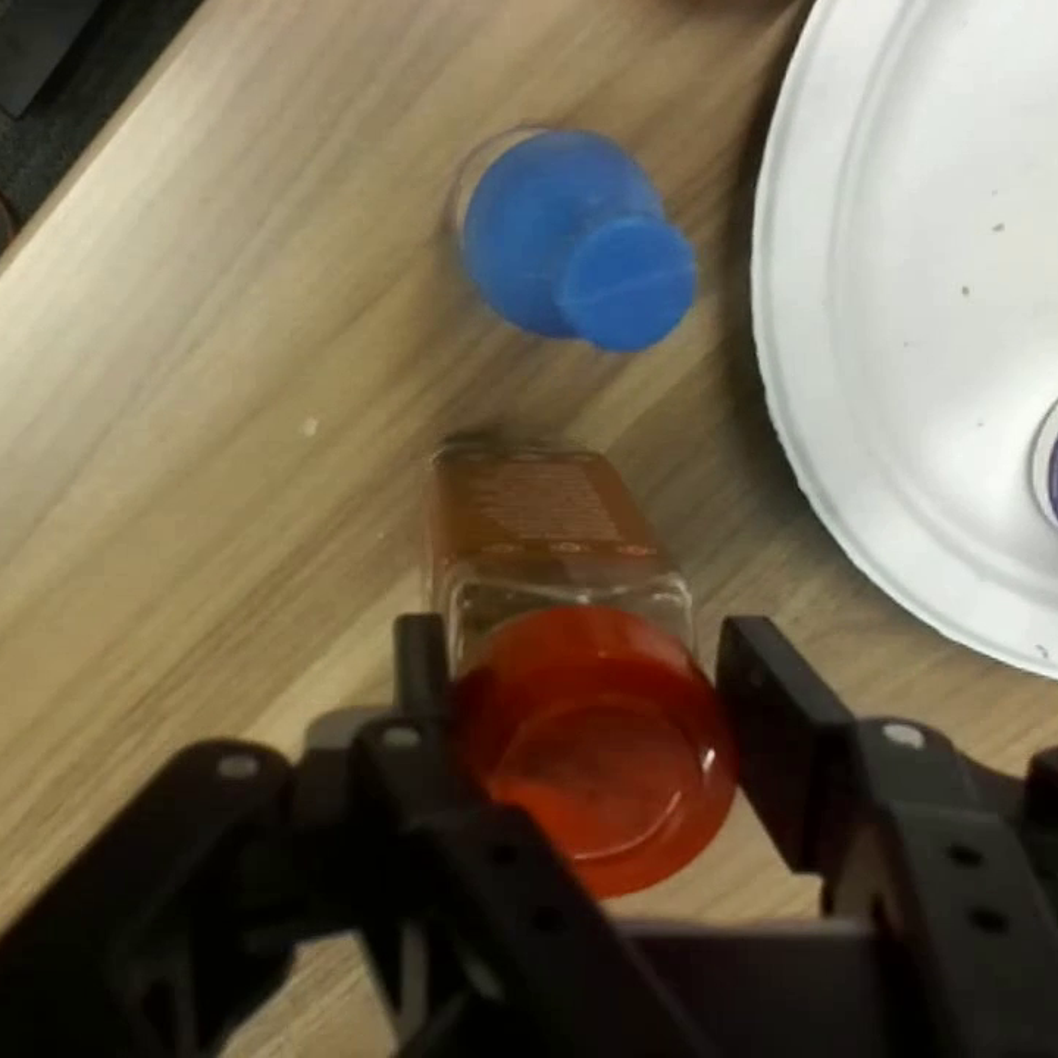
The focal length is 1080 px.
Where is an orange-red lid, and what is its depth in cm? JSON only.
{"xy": [592, 722], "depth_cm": 15.4}
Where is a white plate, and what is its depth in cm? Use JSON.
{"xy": [964, 274], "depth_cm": 24.0}
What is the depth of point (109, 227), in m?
0.236
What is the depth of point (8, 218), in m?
1.345
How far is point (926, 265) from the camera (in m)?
0.238
